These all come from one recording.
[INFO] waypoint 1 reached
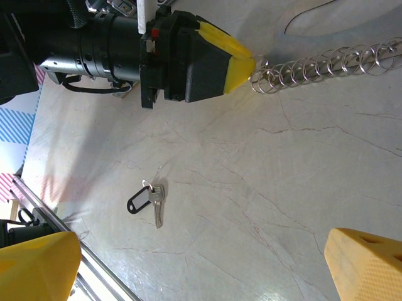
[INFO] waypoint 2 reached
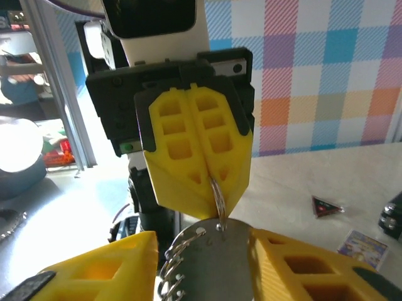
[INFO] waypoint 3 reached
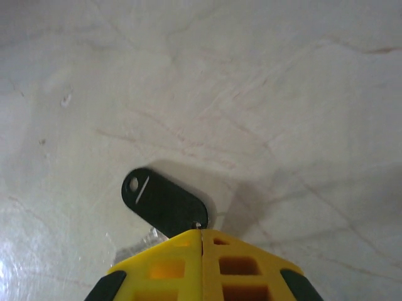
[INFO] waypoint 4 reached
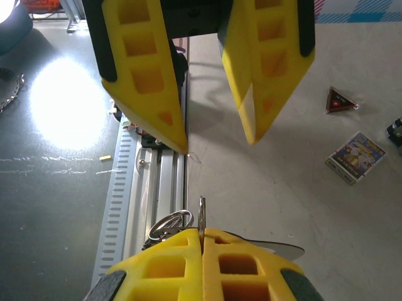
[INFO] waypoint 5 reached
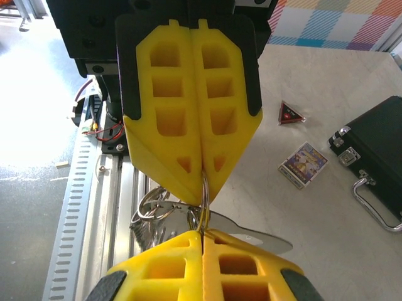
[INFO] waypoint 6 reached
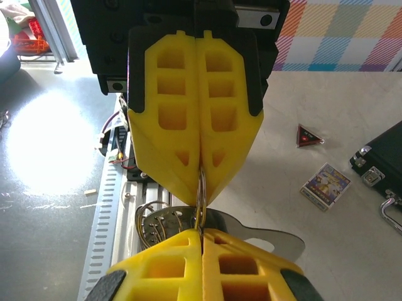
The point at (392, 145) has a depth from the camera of 47.7 cm.
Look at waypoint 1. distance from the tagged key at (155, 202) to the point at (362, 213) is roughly 21.8 cm
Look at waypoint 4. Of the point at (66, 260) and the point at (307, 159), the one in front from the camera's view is the point at (66, 260).
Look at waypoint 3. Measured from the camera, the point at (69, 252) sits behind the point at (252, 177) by 2.8 cm.
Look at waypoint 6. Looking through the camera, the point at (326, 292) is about 37.6 cm away.
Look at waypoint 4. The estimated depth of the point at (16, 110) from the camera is 50.8 cm.
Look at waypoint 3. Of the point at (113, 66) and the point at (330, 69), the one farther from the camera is the point at (113, 66).
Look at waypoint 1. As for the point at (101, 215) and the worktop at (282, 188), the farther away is the point at (101, 215).
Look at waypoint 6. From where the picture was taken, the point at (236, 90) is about 9.3 cm away.
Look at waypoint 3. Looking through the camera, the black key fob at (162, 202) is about 11.6 cm away.
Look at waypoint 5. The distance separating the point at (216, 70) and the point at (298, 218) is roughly 41.5 cm.
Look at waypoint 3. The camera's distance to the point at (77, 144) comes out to 14.0 cm.
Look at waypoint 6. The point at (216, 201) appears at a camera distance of 46.0 cm.
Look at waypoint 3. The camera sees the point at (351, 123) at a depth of 9.5 cm.
